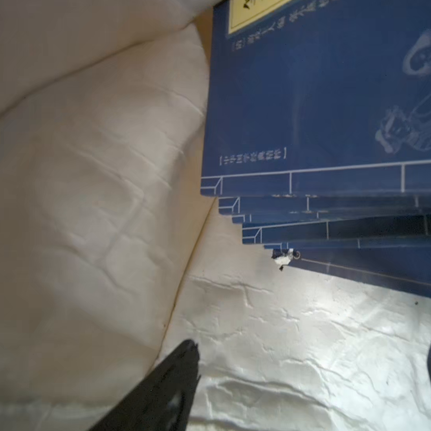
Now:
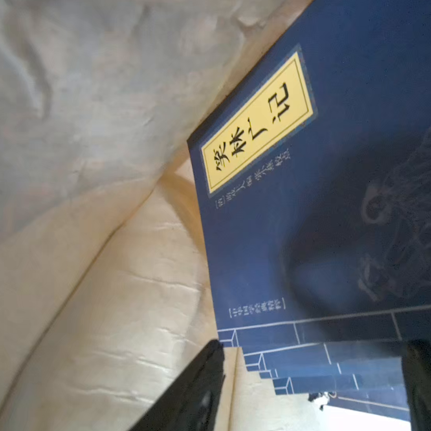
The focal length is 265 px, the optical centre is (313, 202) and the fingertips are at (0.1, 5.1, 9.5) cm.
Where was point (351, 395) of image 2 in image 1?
[316, 255]
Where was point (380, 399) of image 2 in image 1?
[343, 260]
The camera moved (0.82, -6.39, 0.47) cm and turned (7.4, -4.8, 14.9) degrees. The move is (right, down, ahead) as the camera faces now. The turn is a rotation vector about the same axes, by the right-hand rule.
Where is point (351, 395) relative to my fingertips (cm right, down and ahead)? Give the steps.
In image 1: (316, 255)
Lens distortion: small, but non-square pixels can throw off triangulation
Depth by eye ~ 16.8 cm
Right of the camera ~ 2.4 cm
Down from the camera ~ 11.4 cm
Offset = (right, down, depth) - fingertips = (2.4, 11.4, 16.8) - (0.1, 5.1, 9.5) = (2.3, 6.3, 7.3) cm
Between the fingers? no
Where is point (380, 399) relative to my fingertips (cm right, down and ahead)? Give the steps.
In image 1: (343, 260)
Lens distortion: small
Without the rotation = (343, 260) rotated by (-7.4, 4.8, -14.9) degrees = (386, 285)
Disparity in y = 285 - 399 = -114 px
Pixels from centre = 285 - 202 = 83 px
Depth = (focal length * move down - pixels from centre * move ahead) / disparity = (265 * (-6.39) - 83 * 0.47) / (-114) = (-1693.35 - 39.01) / (-114) = -1732.36 / (-114) = 15.2 cm
Right of the camera ~ 3.9 cm
Down from the camera ~ 10.5 cm
Offset = (right, down, depth) - fingertips = (3.9, 10.5, 15.2) - (0.1, 5.1, 9.5) = (3.8, 5.4, 5.7) cm
Between the fingers? no
